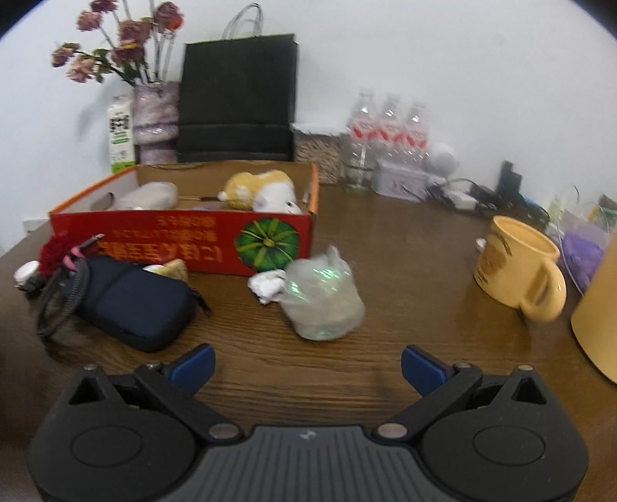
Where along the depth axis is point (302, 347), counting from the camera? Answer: Maybe 21.6 cm.
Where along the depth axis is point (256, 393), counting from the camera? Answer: Maybe 17.8 cm.
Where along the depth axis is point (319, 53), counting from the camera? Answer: Maybe 51.7 cm.
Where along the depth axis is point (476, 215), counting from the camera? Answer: Maybe 54.5 cm.
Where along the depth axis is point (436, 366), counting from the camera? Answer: Maybe 9.9 cm.
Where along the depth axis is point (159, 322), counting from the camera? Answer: Maybe 19.1 cm.
